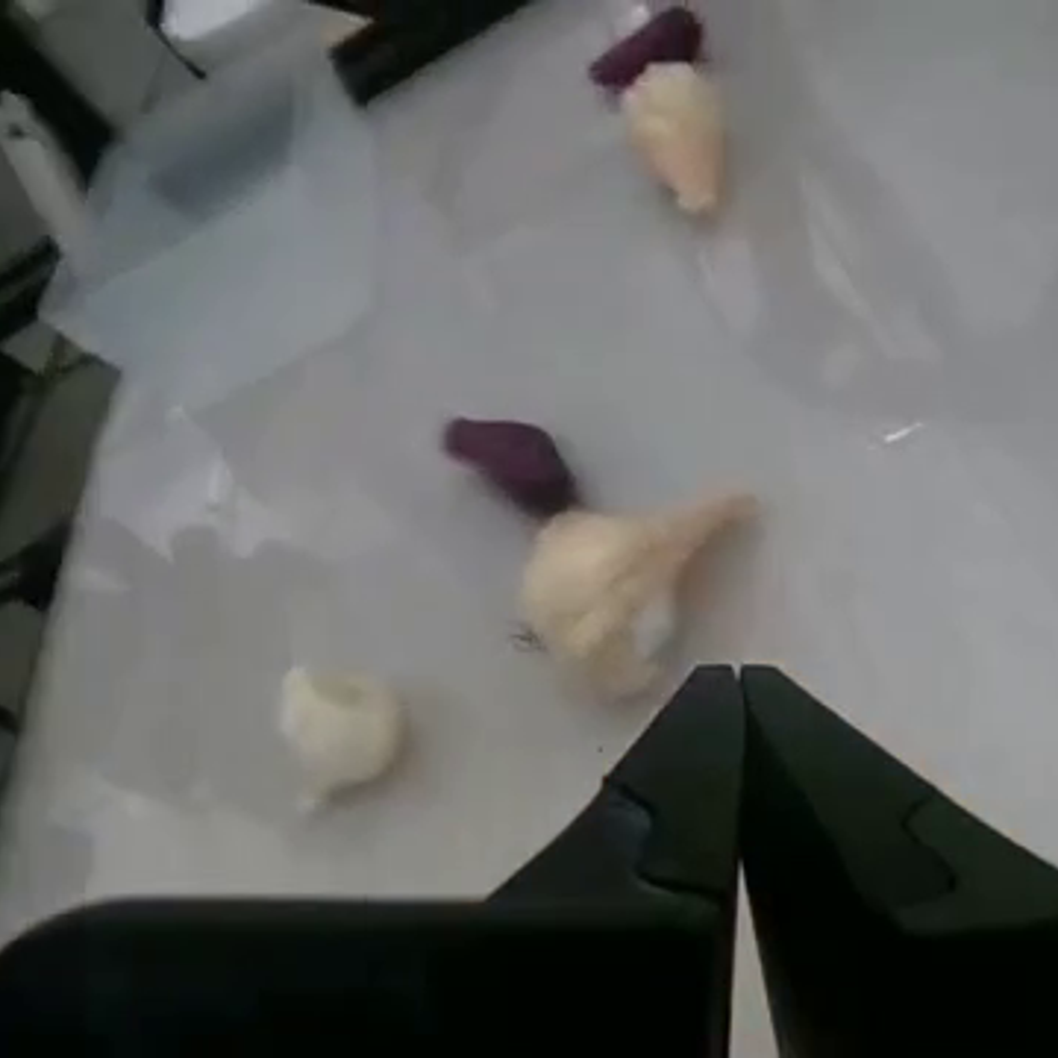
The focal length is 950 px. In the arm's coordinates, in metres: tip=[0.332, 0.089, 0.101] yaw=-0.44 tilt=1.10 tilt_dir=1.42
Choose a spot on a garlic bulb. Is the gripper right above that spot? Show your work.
Garlic bulb: at (606, 562)
Spot straight below the gripper: (968, 921)
Gap right in the picture: about -0.058 m
Gap up in the picture: about 0.079 m
Picture right, in the arm's axes = (cos(yaw), sin(yaw)) = (cos(-0.44), sin(-0.44)) = (0.905, -0.426)
Picture up, in the arm's axes = (-sin(yaw), cos(yaw)) = (0.426, 0.905)
Move = gap right * picture right + gap up * picture up = -0.058 * (0.905, -0.426) + 0.079 * (0.426, 0.905) = (-0.019, 0.096) m
Goal = tip + move = (0.332, 0.089) + (-0.019, 0.096) = (0.313, 0.185) m
Length of the move = sqrt((-0.019)^2 + 0.096^2) = 0.098 m
Lined up (within 0.02 m)? 0.098 >= 0.02, so no
